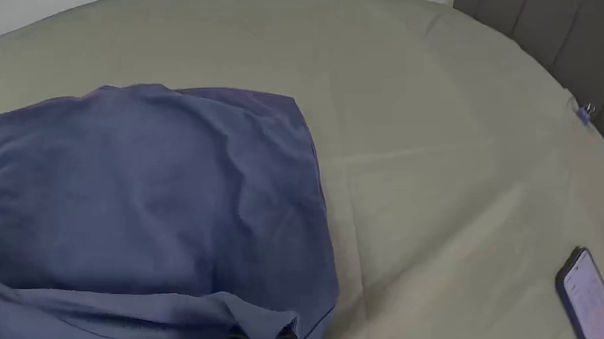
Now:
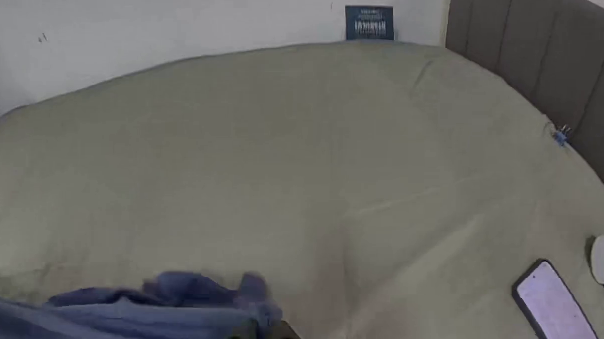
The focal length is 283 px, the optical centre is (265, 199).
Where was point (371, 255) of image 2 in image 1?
[394, 221]
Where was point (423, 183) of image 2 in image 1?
[451, 135]
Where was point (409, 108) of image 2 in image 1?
[424, 53]
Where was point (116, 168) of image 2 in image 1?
[56, 94]
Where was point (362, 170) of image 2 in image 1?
[375, 108]
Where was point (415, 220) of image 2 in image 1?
[447, 179]
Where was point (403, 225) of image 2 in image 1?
[433, 185]
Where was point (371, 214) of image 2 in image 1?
[391, 164]
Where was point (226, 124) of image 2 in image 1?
[199, 44]
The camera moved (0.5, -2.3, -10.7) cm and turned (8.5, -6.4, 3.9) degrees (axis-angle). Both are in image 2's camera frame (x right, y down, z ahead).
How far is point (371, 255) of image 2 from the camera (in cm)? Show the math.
In image 1: (394, 221)
Lens distortion: too large to triangulate
Estimated depth ≈ 28.7 cm
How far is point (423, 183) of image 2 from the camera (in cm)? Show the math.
In image 1: (451, 135)
Lens distortion: too large to triangulate
Estimated depth ≈ 34.0 cm
